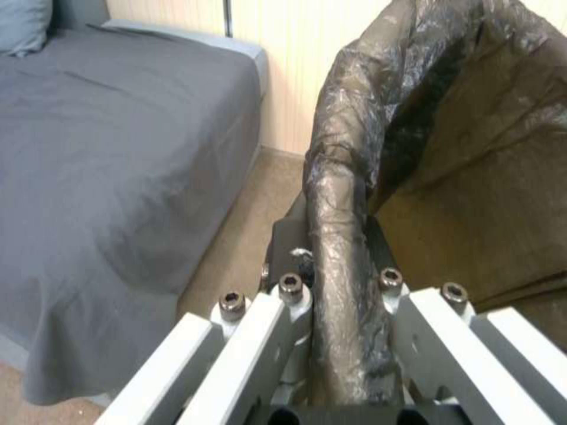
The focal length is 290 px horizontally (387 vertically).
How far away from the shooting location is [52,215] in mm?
371

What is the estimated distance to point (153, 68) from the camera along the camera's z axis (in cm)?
71.3

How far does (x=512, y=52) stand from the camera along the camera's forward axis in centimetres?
15.0

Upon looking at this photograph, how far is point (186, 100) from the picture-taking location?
608 mm

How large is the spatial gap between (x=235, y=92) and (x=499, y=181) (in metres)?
0.61

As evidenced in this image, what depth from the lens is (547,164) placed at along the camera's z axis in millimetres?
167

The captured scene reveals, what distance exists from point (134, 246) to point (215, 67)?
455 millimetres

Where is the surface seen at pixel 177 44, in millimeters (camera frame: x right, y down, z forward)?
(-310, -371, 828)

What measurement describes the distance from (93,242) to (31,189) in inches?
5.14

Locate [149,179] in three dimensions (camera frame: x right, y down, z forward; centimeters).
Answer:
(-21.0, -4.3, 44.8)

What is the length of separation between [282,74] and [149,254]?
673 mm

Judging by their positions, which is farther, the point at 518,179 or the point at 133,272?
the point at 133,272

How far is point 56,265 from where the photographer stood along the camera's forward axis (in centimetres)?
33.4

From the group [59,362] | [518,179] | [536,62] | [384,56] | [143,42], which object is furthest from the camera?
[143,42]

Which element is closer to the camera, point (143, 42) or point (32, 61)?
point (32, 61)

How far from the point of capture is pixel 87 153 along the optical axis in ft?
1.52

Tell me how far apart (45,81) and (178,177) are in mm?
413

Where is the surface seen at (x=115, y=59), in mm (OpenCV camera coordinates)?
(-437, -303, 738)

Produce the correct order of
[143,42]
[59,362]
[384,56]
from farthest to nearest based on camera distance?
[143,42]
[59,362]
[384,56]

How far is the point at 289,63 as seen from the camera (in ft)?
3.05

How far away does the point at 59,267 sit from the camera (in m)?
0.33

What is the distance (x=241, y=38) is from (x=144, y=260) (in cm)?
69.6

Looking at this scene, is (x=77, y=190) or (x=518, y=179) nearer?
(x=518, y=179)
